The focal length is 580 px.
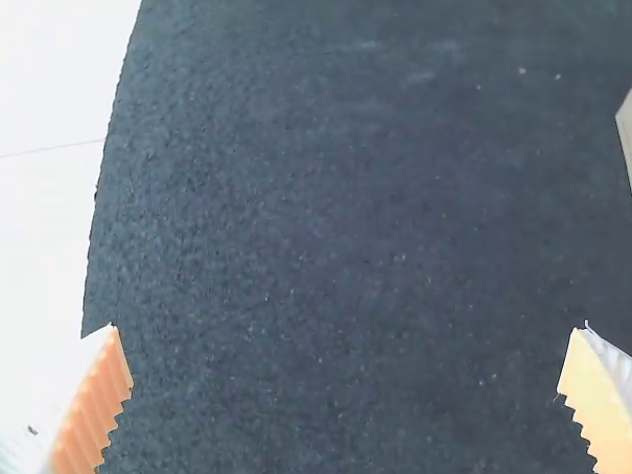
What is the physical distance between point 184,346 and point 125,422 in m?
0.062

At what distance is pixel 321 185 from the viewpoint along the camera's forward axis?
1.131 ft

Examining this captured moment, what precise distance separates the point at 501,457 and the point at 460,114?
211 mm

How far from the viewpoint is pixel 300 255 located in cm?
33.2

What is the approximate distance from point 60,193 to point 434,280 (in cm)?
26.8

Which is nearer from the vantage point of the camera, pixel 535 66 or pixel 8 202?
pixel 535 66

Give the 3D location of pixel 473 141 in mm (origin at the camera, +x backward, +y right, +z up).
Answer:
(-343, 97, 60)

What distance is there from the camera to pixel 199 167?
35.9 centimetres

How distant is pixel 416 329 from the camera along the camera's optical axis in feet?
1.023

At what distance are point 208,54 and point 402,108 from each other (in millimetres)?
145

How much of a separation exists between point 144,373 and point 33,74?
0.943ft

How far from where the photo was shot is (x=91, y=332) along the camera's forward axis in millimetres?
333

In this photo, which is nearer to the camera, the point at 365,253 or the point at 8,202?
the point at 365,253

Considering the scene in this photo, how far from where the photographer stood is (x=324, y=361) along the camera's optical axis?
1.023 feet

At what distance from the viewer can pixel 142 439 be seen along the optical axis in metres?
0.309

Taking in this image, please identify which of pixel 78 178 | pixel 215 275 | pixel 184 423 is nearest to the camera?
pixel 184 423

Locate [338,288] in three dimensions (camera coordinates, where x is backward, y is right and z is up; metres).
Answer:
(-0.324, 0.013, -0.029)

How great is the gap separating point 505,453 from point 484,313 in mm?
81

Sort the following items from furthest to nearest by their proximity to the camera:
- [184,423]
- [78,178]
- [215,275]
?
1. [78,178]
2. [215,275]
3. [184,423]

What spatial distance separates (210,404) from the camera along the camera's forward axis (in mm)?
311

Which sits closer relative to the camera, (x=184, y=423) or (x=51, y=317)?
(x=184, y=423)

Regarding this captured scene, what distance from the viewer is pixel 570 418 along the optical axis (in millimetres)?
284

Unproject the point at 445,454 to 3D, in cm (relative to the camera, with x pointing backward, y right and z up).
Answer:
(-28.8, 6.9, -11.8)
